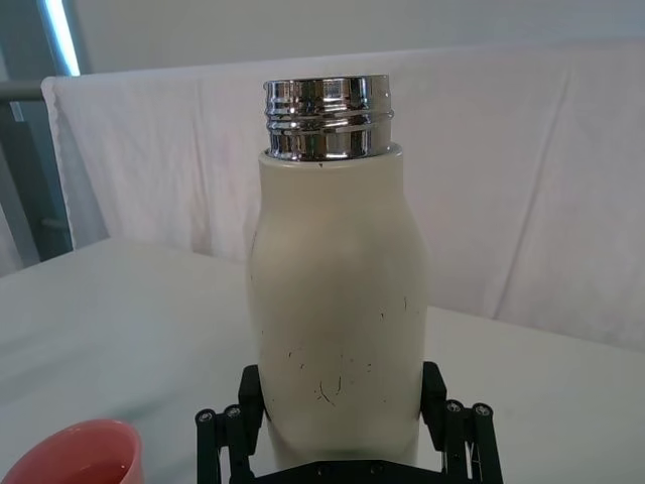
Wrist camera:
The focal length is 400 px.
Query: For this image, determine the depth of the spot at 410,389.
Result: roughly 14.6 cm
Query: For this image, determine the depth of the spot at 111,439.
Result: roughly 24.1 cm
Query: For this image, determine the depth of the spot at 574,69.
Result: roughly 40.5 cm
